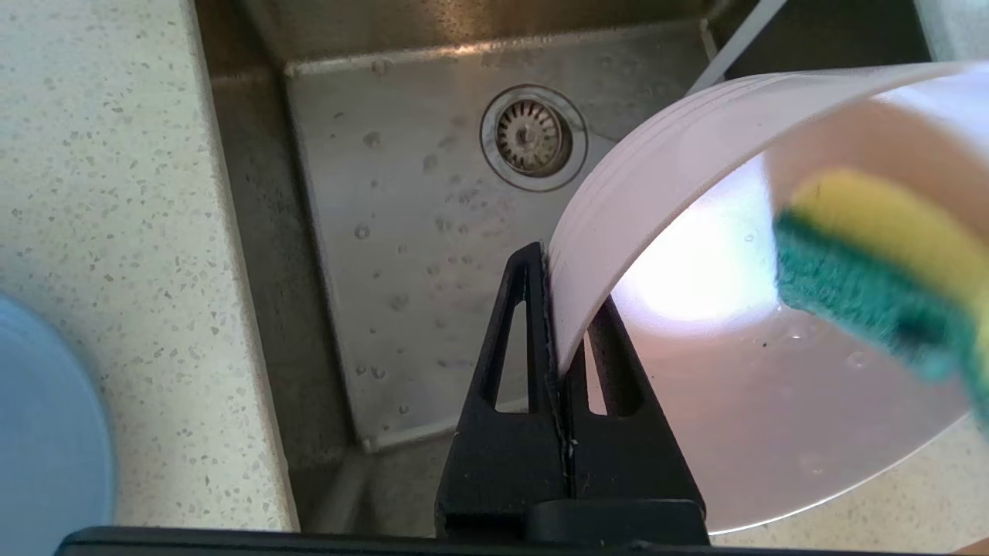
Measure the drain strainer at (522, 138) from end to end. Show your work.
True span ≈ 11.5 cm
Edges: (480, 138), (586, 138)
Apparent span = 586 - 480 = 106 px
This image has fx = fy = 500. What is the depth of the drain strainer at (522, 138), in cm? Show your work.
Distance from the camera = focal length · true span / apparent span = 500 · 11.5 / 106 = 54.2 cm
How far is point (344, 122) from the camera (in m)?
0.493
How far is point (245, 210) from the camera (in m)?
0.289
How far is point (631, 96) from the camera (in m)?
0.557
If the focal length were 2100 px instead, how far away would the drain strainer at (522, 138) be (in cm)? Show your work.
Distance from the camera = focal length · true span / apparent span = 2100 · 11.5 / 106 = 227.8 cm
